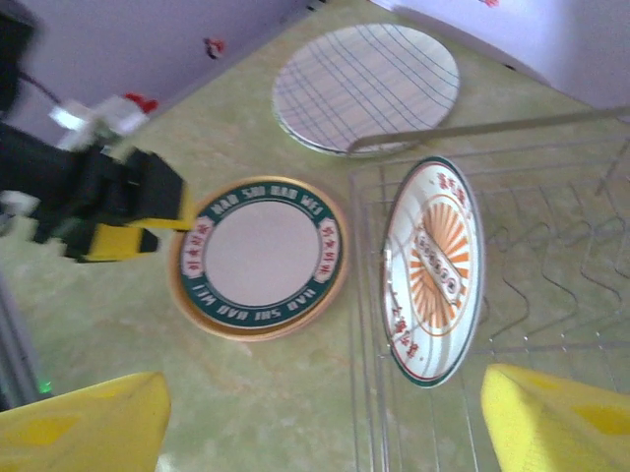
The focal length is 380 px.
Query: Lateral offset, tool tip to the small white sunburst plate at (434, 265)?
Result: 9.3 centimeters to the right.
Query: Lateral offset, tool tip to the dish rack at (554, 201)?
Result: 26.4 centimeters to the right.
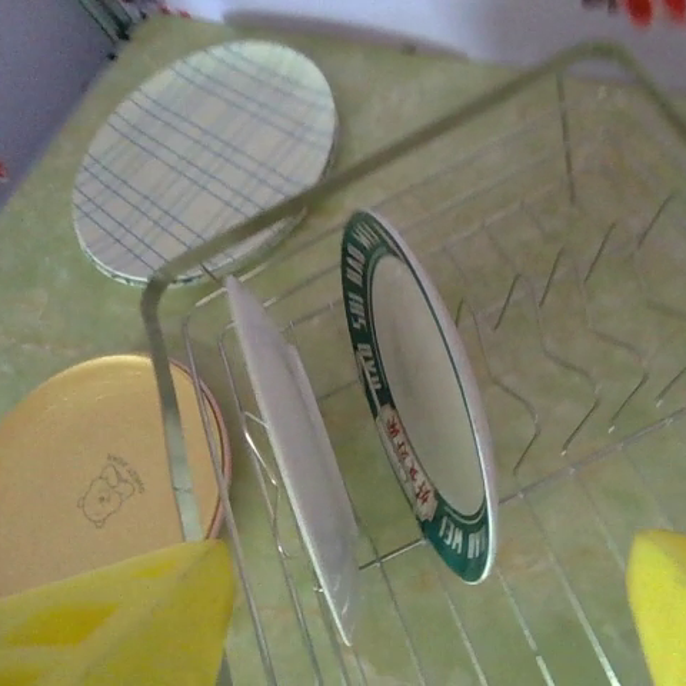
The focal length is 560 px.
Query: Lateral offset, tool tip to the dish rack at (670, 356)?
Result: 15.2 centimeters to the right.
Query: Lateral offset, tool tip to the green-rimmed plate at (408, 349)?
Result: 0.8 centimeters to the left.
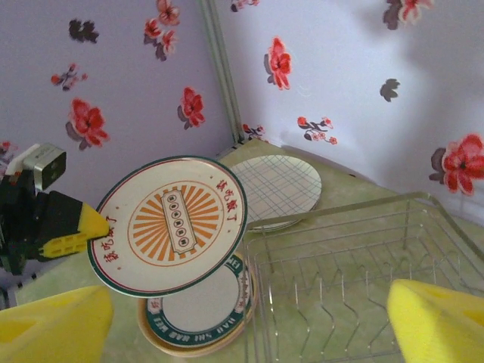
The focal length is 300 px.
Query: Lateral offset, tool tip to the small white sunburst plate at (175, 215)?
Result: 8.0 centimeters to the left.
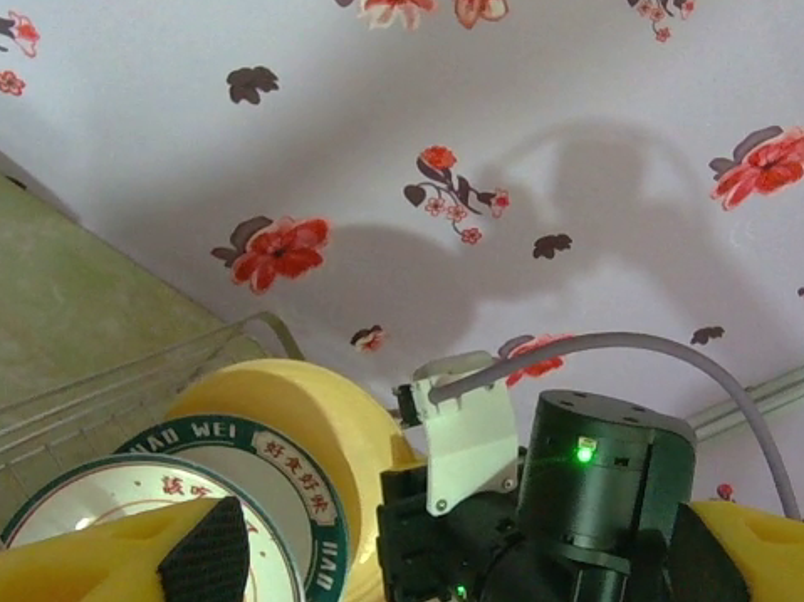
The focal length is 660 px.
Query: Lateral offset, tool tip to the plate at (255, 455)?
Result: 13.5 centimeters to the left.
